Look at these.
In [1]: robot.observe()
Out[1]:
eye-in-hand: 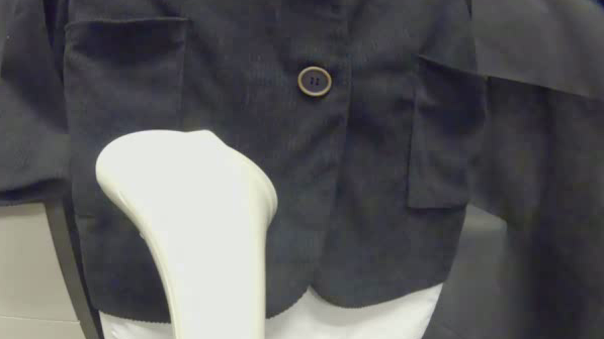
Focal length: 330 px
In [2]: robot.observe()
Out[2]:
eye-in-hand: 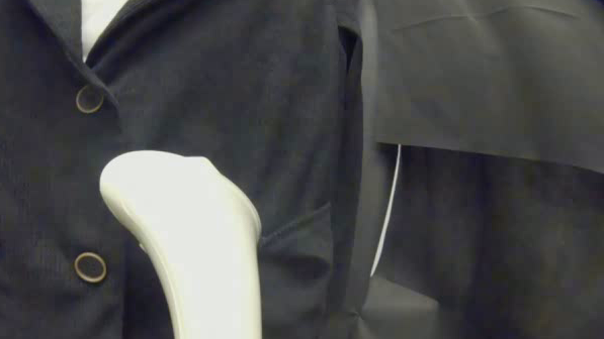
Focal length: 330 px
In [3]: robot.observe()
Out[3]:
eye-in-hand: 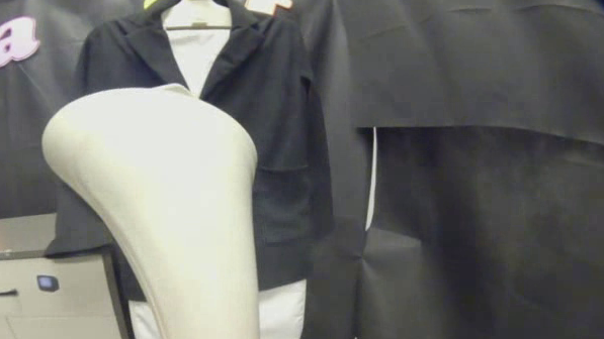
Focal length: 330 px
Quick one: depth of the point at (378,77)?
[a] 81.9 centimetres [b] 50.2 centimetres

[a] 81.9 centimetres

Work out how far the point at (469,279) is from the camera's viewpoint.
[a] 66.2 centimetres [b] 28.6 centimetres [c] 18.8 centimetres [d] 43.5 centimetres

[a] 66.2 centimetres

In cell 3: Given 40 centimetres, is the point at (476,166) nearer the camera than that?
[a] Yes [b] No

[b] No

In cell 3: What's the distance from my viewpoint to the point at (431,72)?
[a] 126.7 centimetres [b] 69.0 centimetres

[b] 69.0 centimetres

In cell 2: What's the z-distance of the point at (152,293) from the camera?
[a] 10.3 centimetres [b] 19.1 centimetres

[b] 19.1 centimetres

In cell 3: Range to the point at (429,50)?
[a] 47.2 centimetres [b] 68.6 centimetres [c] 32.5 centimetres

[b] 68.6 centimetres

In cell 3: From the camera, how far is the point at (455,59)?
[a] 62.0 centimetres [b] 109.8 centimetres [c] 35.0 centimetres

[a] 62.0 centimetres

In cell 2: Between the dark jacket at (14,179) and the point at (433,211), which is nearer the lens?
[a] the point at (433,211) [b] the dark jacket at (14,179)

[b] the dark jacket at (14,179)

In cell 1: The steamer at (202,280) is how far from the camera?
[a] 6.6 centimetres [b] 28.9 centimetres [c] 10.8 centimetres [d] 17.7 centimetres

[c] 10.8 centimetres

